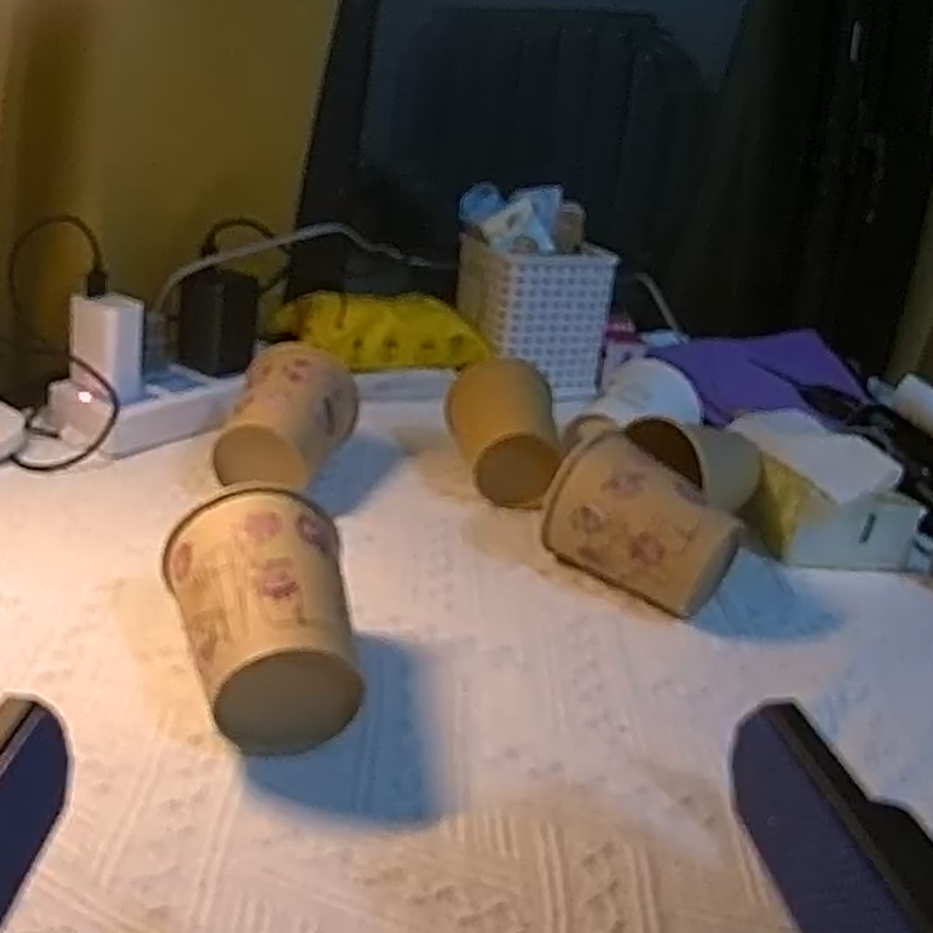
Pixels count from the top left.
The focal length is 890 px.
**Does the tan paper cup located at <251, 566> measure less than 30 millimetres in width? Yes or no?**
No

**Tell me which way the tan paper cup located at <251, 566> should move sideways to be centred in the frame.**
Right

